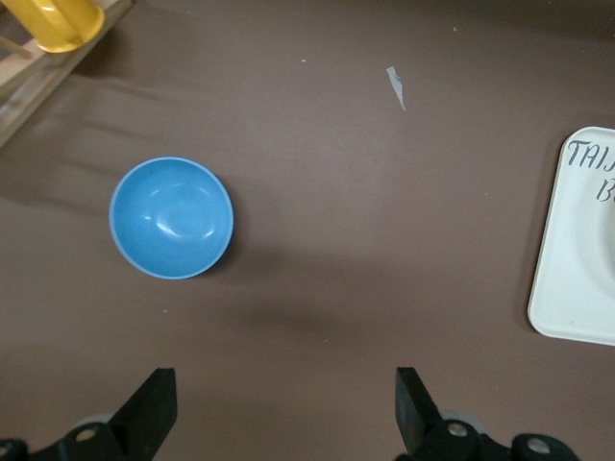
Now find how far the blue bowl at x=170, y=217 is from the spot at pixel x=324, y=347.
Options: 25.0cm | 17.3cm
25.0cm
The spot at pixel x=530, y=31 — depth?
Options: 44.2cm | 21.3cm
44.2cm
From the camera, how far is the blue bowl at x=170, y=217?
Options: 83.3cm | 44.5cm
44.5cm
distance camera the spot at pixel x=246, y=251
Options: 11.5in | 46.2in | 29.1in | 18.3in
18.3in
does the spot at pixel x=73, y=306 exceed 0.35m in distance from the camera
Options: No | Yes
Yes
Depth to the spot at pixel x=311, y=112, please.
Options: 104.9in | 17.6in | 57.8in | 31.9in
17.6in
